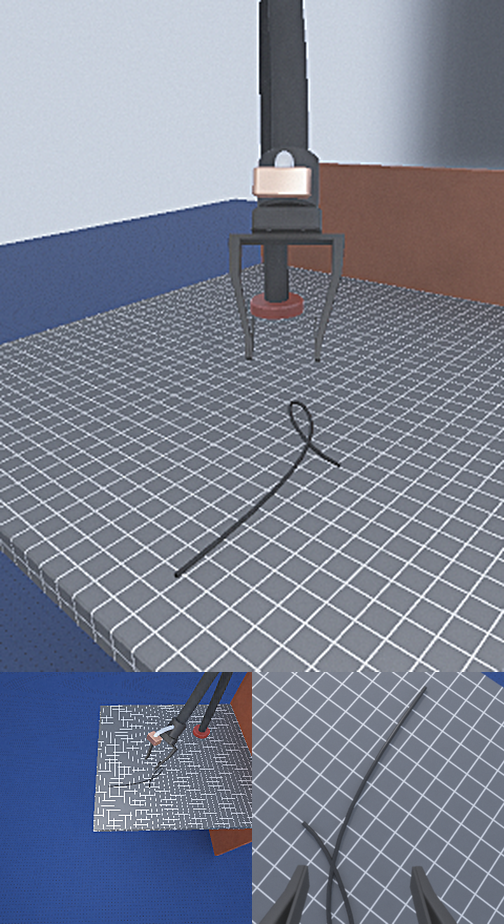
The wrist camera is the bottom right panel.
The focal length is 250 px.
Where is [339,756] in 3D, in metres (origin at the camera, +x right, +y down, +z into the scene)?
(-0.040, -0.043, 0.261)

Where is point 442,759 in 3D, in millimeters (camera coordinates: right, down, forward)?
(68, -40, 270)

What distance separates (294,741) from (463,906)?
0.233 meters

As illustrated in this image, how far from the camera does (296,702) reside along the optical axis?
0.883 ft

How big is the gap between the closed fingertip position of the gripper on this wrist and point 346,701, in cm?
19.9

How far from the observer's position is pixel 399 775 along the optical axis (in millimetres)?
263

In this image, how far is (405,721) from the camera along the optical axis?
27.6 cm

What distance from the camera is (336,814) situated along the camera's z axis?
0.249 meters

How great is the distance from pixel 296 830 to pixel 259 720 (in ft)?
0.409

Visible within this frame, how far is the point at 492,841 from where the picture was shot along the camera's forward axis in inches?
10.14

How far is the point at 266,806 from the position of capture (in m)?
0.244

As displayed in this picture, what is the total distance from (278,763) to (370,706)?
115mm

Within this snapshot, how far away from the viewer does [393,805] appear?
0.256 m

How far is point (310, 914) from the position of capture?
0.229 m

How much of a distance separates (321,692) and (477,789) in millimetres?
196

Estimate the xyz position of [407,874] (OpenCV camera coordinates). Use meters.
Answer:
(0.028, 0.073, 0.244)

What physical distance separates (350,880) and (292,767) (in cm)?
12.6

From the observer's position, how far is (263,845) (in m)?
0.237

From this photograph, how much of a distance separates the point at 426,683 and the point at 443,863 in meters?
0.197
